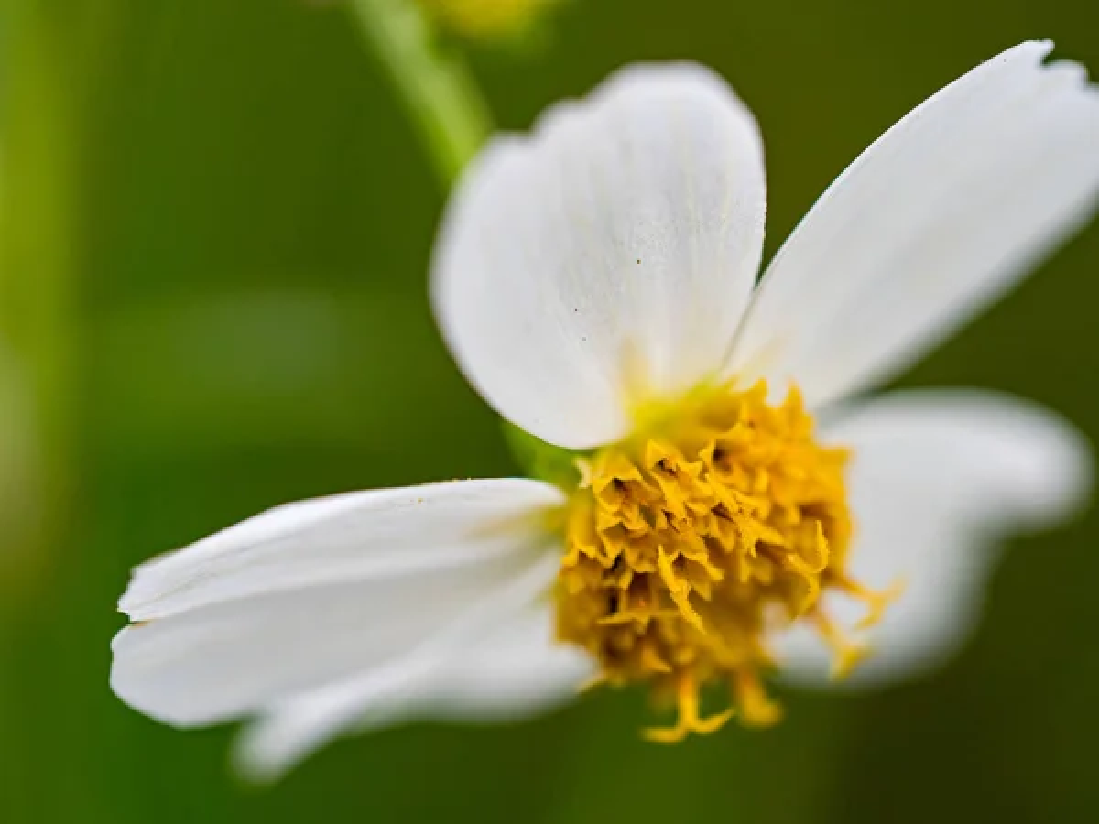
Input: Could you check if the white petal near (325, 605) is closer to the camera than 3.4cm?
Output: No
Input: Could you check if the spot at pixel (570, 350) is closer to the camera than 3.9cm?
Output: No
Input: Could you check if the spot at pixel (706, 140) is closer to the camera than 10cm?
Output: Yes
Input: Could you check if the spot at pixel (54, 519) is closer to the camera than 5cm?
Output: No
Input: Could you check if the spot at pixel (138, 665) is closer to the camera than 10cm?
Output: Yes
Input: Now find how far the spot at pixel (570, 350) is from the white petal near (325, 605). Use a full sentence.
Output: The distance separating the white petal near (325, 605) and the spot at pixel (570, 350) is roughly 0.9cm.
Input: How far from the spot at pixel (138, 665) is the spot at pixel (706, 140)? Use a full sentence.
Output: A string stretched from the spot at pixel (706, 140) to the spot at pixel (138, 665) would measure 1.9cm.
